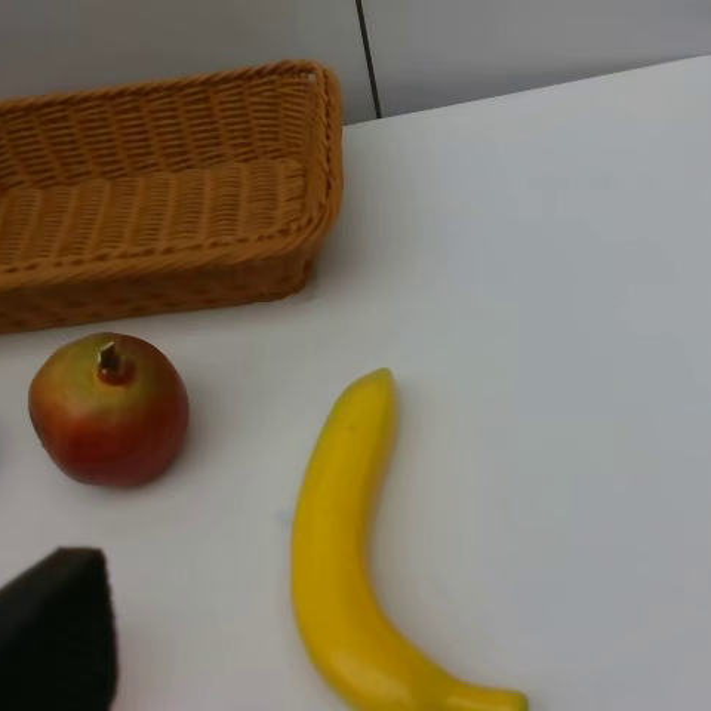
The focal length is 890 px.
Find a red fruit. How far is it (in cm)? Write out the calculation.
Location: (107, 411)
Edges: (108, 334), (108, 486)
Span in pixels = 486 - 334 = 152 px
Physical span ~ 7.3 cm
Depth = focal length * physical span / span in pixels = 890 * 7.3 / 152 = 42.7 cm
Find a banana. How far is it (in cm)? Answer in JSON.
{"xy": [342, 563], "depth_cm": 38.7}
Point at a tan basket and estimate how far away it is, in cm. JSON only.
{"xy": [144, 194], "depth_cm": 62.4}
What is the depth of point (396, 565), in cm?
41.0
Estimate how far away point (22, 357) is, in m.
0.531
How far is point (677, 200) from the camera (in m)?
0.558
